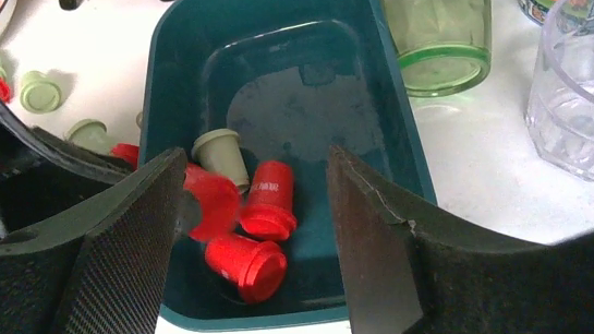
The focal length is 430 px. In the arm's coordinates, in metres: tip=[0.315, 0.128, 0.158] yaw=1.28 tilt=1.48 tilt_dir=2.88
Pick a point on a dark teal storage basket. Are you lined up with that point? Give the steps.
Dark teal storage basket: at (276, 54)
Spot straight below the gripper: (328, 264)
Offset right in the picture: about -0.024 m
Offset up in the picture: about 0.168 m
Picture right, in the arm's axes = (cos(yaw), sin(yaw)) = (cos(1.28), sin(1.28)) = (0.287, 0.958)
Picture up, in the arm's axes = (-sin(yaw), cos(yaw)) = (-0.958, 0.287)
Move = offset right * picture right + offset up * picture up = -0.024 * (0.287, 0.958) + 0.168 * (-0.958, 0.287) = (-0.168, 0.025) m
Goal = tip + move = (0.315, 0.128) + (-0.168, 0.025) = (0.147, 0.153) m
Distance to move = sqrt((-0.168)^2 + 0.025^2) = 0.170 m
Lined up (within 0.02 m)? 0.170 >= 0.02, so no
